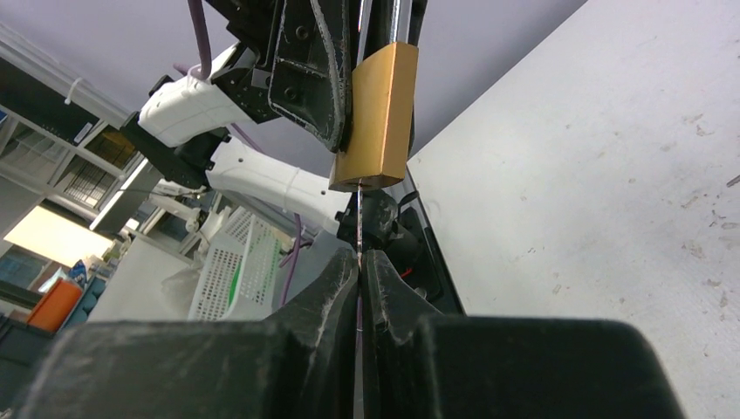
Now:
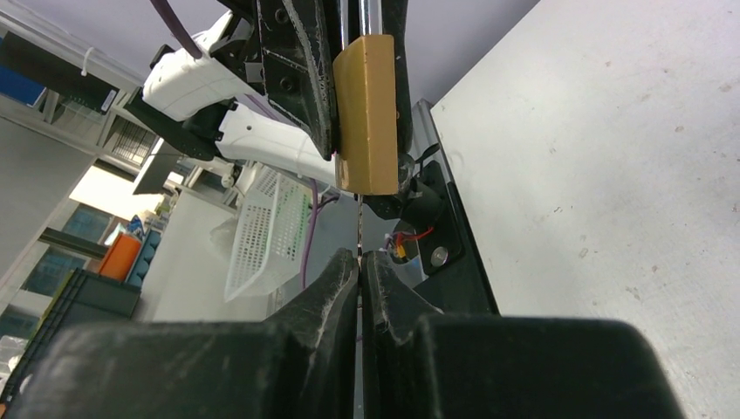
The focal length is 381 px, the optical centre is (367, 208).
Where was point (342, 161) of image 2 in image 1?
moved
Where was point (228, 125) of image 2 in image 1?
[220, 155]
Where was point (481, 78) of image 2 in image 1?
[454, 136]
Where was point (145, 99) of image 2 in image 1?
[140, 123]
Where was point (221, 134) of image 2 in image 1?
[212, 164]
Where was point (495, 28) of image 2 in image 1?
[466, 94]
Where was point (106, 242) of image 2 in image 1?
[39, 288]
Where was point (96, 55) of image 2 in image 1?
[83, 85]
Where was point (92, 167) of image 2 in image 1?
[37, 207]
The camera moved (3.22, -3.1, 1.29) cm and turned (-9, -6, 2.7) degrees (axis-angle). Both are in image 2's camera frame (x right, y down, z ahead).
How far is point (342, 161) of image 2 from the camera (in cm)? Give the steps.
In image 1: it moved, so can't triangulate
Depth by eye ≈ 13.5 cm
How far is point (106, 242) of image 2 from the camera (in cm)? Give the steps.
In image 1: (39, 288)
Lens distortion: small
Corrected for the turn = (39, 288) rotated by (9, 6, -2.7) degrees = (111, 236)
Disparity in y = 236 - 242 = -6 px, too small to triangulate
Depth by eye ≈ 285.5 cm
